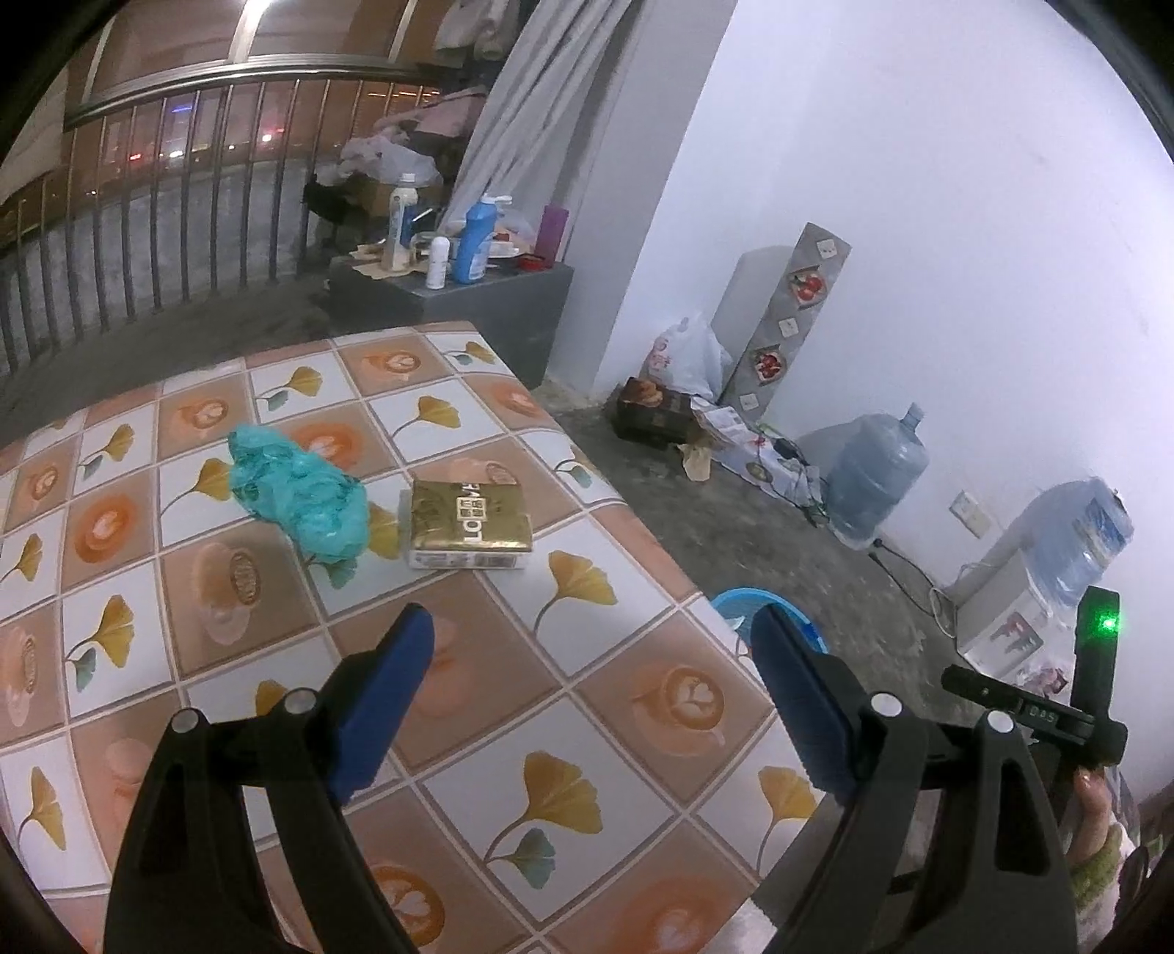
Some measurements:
- Suppose the image is mirrored across its vertical midline. Is the crumpled teal bag at (301, 496) then left or right of centre?
- Right.
- Suppose someone pokes the crumpled teal bag at (301, 496) so it slides right in the picture; does it go away from the centre or toward the centre of the frame?
- Toward the centre.
